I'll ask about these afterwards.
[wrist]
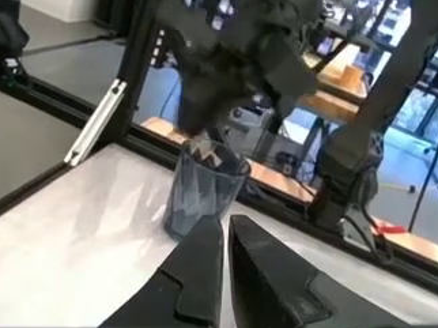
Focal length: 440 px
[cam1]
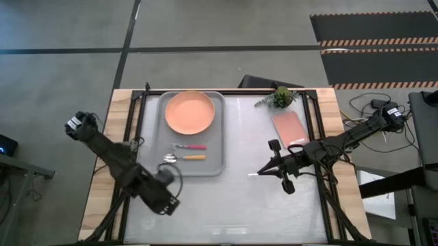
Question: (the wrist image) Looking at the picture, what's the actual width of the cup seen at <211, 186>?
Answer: 7.4 cm.

